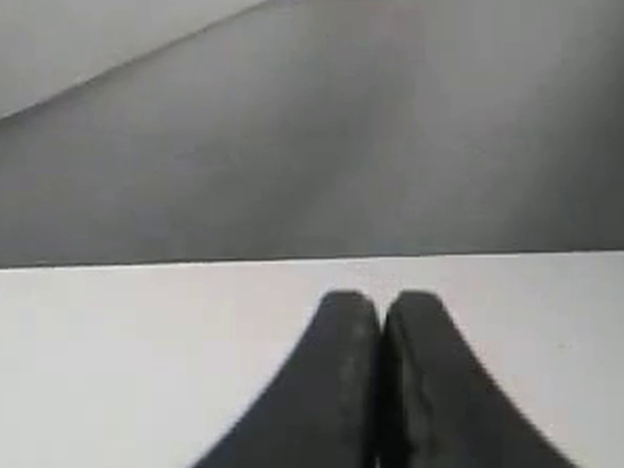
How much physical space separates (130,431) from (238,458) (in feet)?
1.726

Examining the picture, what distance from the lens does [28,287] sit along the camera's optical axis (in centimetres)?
73.9

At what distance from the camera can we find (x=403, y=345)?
101 millimetres

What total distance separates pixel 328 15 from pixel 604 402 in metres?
0.452

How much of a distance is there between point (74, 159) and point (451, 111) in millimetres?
356

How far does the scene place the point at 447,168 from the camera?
951 mm

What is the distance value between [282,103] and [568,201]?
28.2 centimetres

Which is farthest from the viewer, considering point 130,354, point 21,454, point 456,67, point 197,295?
point 456,67

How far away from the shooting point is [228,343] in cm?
66.3

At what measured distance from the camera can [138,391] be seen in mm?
623

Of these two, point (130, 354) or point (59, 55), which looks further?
point (59, 55)

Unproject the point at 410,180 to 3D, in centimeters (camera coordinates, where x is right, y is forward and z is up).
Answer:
(9.2, 96.1, 5.0)

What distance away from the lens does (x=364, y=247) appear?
996 mm

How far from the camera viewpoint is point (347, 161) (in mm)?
961

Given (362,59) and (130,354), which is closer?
(130,354)

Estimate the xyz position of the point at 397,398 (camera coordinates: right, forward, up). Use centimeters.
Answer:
(0.8, 9.4, -1.5)

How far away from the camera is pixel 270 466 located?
0.079m

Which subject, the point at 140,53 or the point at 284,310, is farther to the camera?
the point at 140,53

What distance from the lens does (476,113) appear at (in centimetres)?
92.6

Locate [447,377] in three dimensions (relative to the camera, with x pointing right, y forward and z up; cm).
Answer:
(1.2, 9.4, -1.3)

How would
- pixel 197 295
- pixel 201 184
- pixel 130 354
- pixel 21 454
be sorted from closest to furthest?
pixel 21 454 → pixel 130 354 → pixel 197 295 → pixel 201 184

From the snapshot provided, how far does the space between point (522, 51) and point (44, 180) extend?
18.19 inches
